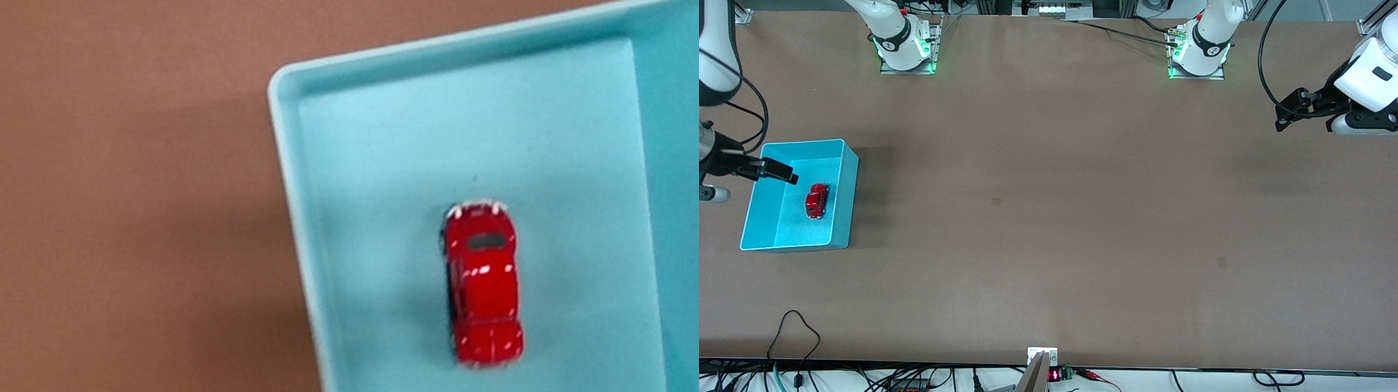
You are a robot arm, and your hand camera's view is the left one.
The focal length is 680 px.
Operator: Would you mind estimating how wide the red beetle toy at (481,284) is? Answer in a sentence.
Robot: The physical width of the red beetle toy at (481,284) comes out to 4.3 cm.
Operator: Check the length of the red beetle toy at (481,284). Answer in a sentence.
Robot: Based on the photo, the length of the red beetle toy at (481,284) is estimated at 10.8 cm.
Operator: I'm trying to tell which is farther from the camera, the red beetle toy at (481,284) or the blue box at (499,37). Answer in a sentence.
Robot: For the red beetle toy at (481,284) versus the blue box at (499,37), the deeper object is the red beetle toy.
